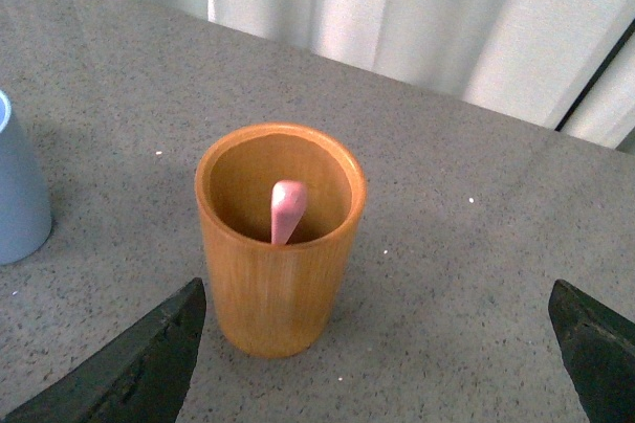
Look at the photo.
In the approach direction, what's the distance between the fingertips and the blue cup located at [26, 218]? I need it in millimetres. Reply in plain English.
To be level with the blue cup located at [26, 218], the gripper must still advance 144 mm.
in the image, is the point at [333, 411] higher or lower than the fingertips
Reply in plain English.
The point at [333, 411] is lower in the image.
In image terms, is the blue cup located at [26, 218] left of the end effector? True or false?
true
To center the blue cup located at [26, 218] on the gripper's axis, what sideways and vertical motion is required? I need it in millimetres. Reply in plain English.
The in-plane displacement from the gripper axis to the blue cup located at [26, 218] amounts to 205 mm left and 73 mm down.
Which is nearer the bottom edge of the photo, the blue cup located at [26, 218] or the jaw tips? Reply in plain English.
The jaw tips are nearer the bottom of the photo than the blue cup located at [26, 218].
